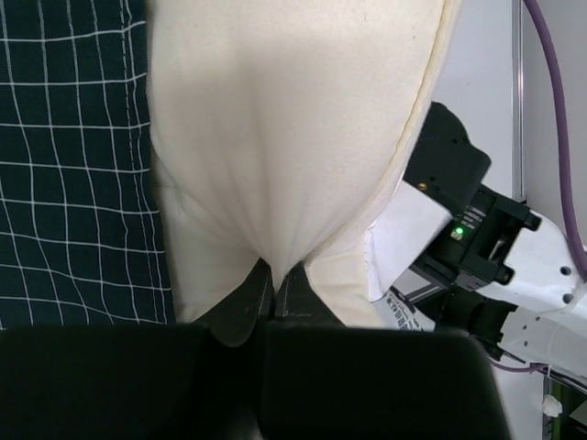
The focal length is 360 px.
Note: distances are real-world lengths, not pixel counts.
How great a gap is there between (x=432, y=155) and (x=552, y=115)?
24.69 inches

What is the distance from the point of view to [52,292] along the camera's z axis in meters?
0.295

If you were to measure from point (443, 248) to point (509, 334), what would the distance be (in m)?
0.332

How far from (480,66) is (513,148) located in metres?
0.177

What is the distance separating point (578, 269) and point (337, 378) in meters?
0.273

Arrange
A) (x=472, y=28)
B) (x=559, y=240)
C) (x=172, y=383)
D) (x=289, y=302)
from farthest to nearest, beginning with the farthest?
(x=472, y=28) > (x=559, y=240) > (x=289, y=302) > (x=172, y=383)

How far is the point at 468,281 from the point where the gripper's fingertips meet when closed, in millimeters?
174

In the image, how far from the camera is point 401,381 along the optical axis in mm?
32

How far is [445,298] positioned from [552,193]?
12.51 inches

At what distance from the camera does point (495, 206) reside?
253mm

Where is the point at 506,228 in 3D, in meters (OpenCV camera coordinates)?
(0.149, 0.006, 0.250)

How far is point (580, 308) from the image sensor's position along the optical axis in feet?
0.761

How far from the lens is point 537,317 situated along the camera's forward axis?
46.7cm

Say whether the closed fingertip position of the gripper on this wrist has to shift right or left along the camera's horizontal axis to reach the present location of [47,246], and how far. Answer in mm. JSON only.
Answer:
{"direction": "left", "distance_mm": 185}

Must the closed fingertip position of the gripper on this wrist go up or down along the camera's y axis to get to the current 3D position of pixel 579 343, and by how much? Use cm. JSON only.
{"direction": "down", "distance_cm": 11.9}

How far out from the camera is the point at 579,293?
0.232 m

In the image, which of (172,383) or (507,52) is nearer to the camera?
(172,383)

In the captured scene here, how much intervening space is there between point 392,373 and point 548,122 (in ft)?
2.663

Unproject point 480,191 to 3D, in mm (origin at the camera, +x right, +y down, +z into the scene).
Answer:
(134, -21, 257)

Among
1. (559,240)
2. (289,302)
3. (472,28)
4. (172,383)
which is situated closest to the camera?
(172,383)

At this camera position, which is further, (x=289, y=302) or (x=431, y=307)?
(x=431, y=307)

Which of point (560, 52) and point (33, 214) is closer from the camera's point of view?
point (33, 214)

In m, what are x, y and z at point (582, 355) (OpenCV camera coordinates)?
(0.313, 0.146, 0.386)

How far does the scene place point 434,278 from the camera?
27.2cm

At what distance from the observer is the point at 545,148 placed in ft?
2.239

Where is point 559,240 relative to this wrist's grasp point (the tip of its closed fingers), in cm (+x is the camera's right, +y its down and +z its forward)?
(18.6, -0.3, 9.1)

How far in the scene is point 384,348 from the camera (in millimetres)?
34
